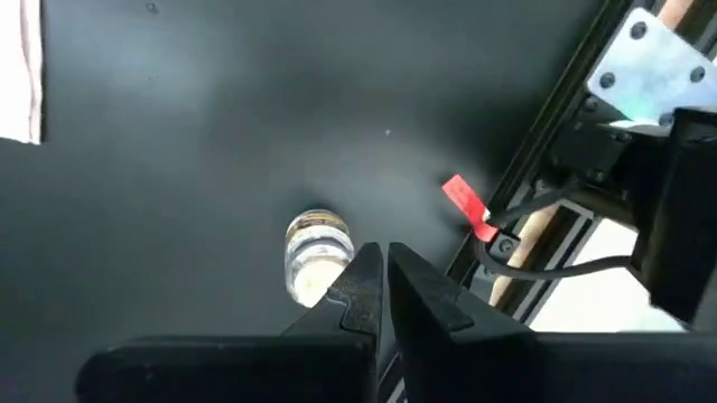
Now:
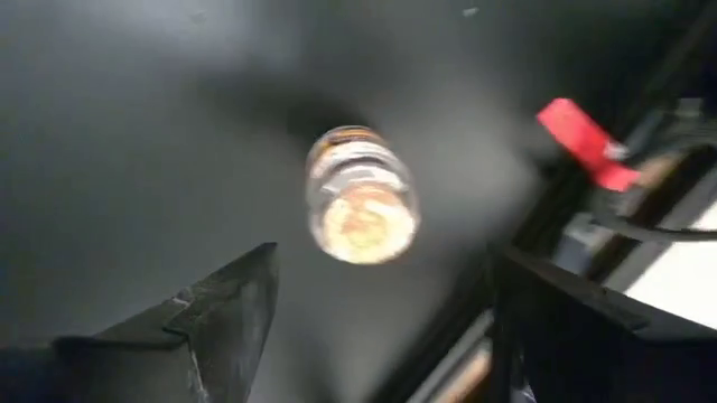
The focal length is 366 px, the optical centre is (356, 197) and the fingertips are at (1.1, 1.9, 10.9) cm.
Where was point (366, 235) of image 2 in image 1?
[322, 289]
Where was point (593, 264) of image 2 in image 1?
[502, 299]
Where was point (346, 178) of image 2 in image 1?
[308, 253]
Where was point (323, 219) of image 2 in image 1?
[294, 280]
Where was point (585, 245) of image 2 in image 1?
[491, 284]
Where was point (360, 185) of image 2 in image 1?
[317, 257]
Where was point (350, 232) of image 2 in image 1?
[310, 287]
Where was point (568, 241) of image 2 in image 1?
[477, 281]
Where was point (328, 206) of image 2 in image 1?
[297, 272]
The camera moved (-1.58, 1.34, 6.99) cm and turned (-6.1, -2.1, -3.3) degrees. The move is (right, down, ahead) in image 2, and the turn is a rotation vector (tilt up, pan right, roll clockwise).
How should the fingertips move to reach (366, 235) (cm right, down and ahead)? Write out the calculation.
In image 1: (322, 289)
Lens distortion: small
With the camera's turn undone = (322, 289) rotated by (6.1, 2.1, 3.3) degrees = (332, 247)
Shift in x = 332 - 366 = -34 px
Pixels from centre = 332 - 356 = -24 px
Depth = (focal length * move right - pixels from centre * move ahead) / shift = (366 * (-1.58) - (-24) * 6.99) / (-34) = (-578.28 - (-167.76)) / (-34) = -410.52 / (-34) = 12.1 cm
Right of the camera = (x - centre x) * depth / focal length = (366 - 356) * 12.1 / 366 = 0.3 cm
Down from the camera = (y - centre y) * depth / focal length = (235 - 197) * 12.1 / 366 = 1.3 cm
Offset = (right, down, depth) - fingertips = (0.3, 1.3, 12.1) - (1.1, 1.9, 10.9) = (-0.8, -0.6, 1.2) cm
Between the fingers? maybe
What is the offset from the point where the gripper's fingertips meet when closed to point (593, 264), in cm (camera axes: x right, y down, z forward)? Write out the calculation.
In image 1: (502, 299)
Lens distortion: small
With the camera's turn undone = (502, 299) rotated by (6.1, 2.1, 3.3) degrees = (509, 268)
Shift in x = 509 - 593 = -84 px
Pixels from centre = 509 - 356 = 153 px
Depth = (focal length * move right - pixels from centre * move ahead) / shift = (366 * (-1.58) - 153 * 6.99) / (-84) = (-578.28 - 1069.47) / (-84) = -1647.75 / (-84) = 19.6 cm
Right of the camera ≈ 12.9 cm
Down from the camera ≈ 3.6 cm
Offset = (right, down, depth) - fingertips = (12.9, 3.6, 19.6) - (1.1, 1.9, 10.9) = (11.8, 1.7, 8.7) cm
Between the fingers? no
